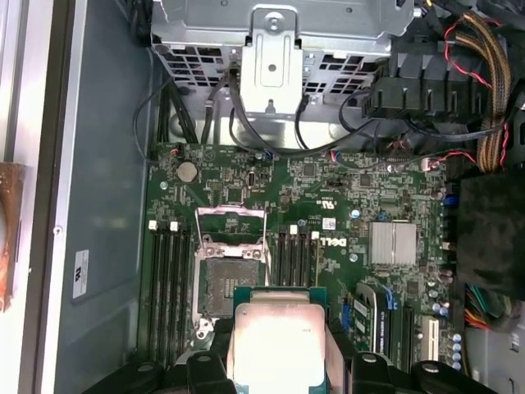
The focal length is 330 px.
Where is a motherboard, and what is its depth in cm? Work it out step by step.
Pixel: (347, 223)
Endpoints: (144, 254), (442, 260)
Size in pixels = √((442 − 144)² + (260 − 254)²) = 298 px
Actual size ≈ 30.1 cm
Depth = focal length × actual size ÷ size in pixels = 330 × 30.1 ÷ 298 = 33.3 cm
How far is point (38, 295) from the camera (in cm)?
17.5
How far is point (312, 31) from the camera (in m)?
0.26
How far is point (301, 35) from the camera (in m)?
0.26
